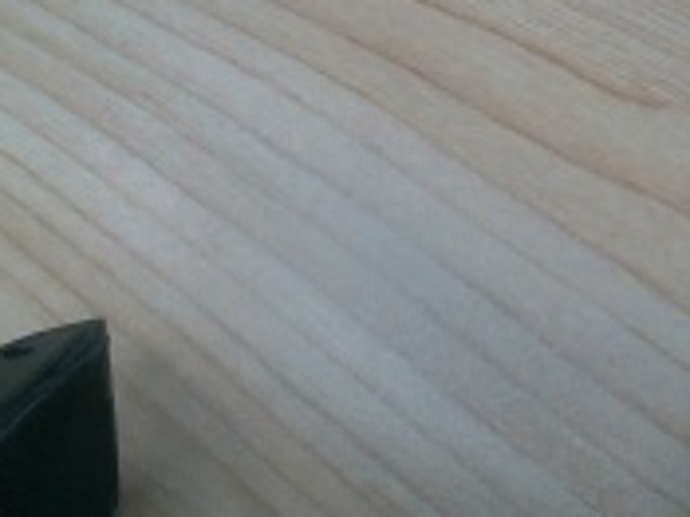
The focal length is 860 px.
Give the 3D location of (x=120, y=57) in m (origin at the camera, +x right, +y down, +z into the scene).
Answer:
(-0.036, -0.032, 0.141)

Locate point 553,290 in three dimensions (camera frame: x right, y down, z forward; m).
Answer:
(0.029, 0.004, 0.117)

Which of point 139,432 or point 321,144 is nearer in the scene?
point 139,432

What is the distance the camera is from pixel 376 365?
0.11 metres

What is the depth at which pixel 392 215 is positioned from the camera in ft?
0.41

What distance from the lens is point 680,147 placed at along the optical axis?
12.9cm

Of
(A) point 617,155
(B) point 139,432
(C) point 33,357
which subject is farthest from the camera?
(A) point 617,155

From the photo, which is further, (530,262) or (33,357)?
(530,262)

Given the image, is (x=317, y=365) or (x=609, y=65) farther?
(x=609, y=65)

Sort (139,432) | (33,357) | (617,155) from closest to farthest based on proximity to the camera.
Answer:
(33,357), (139,432), (617,155)

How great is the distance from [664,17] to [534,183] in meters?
0.04

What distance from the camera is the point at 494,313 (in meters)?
0.12

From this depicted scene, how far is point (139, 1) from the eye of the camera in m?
0.15

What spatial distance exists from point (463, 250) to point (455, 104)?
2.6 centimetres

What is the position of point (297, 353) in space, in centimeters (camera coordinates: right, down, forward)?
(-0.6, 1.3, 11.3)

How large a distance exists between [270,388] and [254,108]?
4.7 cm

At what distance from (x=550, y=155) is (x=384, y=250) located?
1.18 inches

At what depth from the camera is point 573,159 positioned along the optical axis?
0.13 meters

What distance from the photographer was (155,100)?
5.35 inches

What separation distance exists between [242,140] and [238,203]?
0.038 ft

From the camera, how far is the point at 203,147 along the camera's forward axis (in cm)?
13.1

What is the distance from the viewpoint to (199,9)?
0.15m

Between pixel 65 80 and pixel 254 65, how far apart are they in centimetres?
3.0
